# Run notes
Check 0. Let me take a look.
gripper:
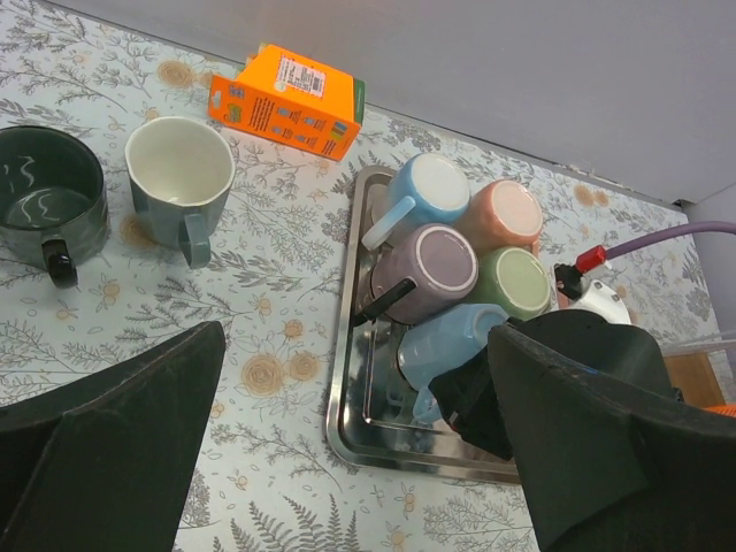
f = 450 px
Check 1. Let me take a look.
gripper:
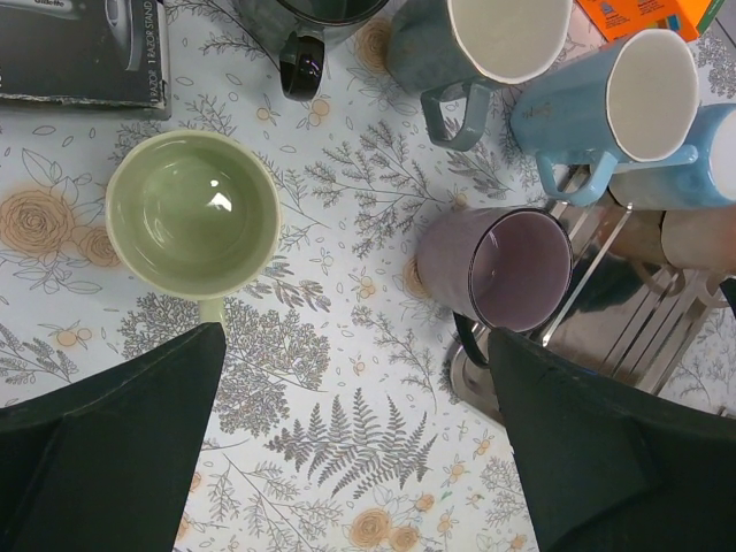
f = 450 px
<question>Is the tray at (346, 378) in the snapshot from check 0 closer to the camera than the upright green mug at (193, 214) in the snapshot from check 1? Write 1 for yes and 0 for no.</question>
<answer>0</answer>
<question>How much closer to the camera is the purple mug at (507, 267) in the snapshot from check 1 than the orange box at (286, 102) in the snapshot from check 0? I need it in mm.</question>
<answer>89 mm</answer>
